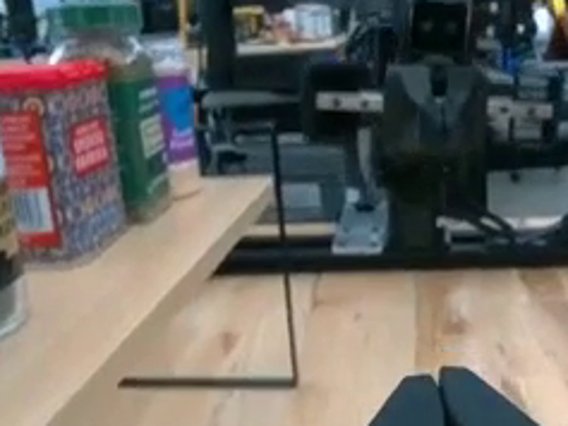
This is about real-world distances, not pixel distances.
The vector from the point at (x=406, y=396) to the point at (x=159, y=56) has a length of 384 millimeters.
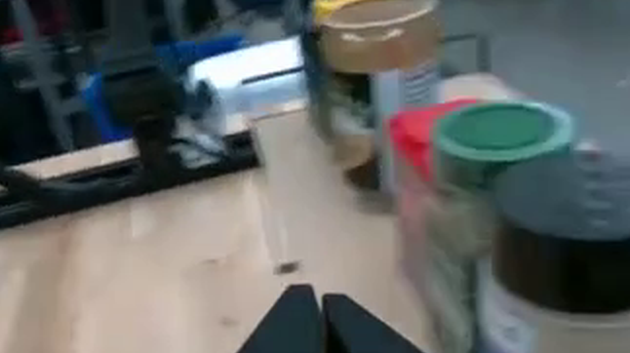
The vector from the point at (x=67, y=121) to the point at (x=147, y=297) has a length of 2232 millimeters.
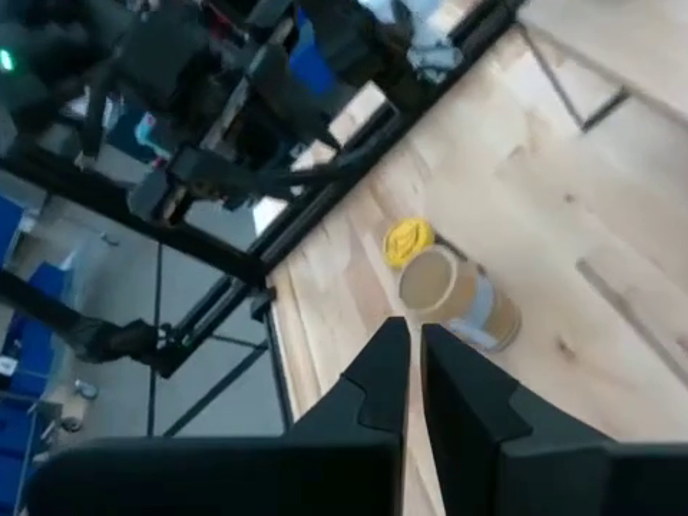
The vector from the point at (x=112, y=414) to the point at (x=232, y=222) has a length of 1551 millimeters.
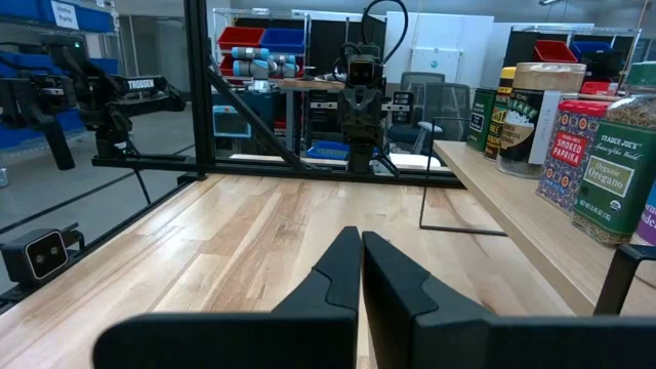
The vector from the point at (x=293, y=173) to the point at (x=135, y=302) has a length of 463 millimeters.
